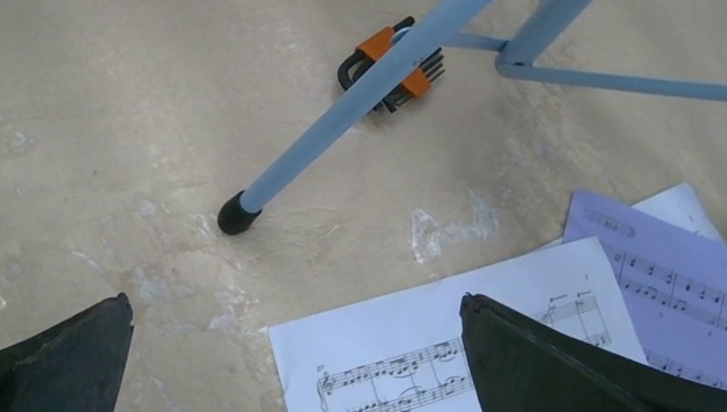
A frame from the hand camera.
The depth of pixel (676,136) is 40.9 cm.
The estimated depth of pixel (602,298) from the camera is 36.2 cm.
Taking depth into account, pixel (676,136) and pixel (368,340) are 25.7 cm apart.
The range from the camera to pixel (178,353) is 30.9 cm.
